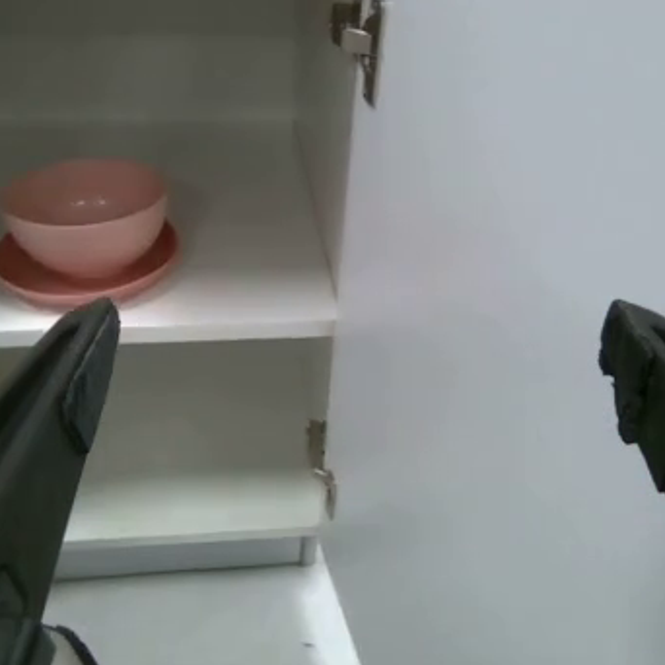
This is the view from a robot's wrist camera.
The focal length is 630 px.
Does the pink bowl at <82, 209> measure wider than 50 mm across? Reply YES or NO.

YES.

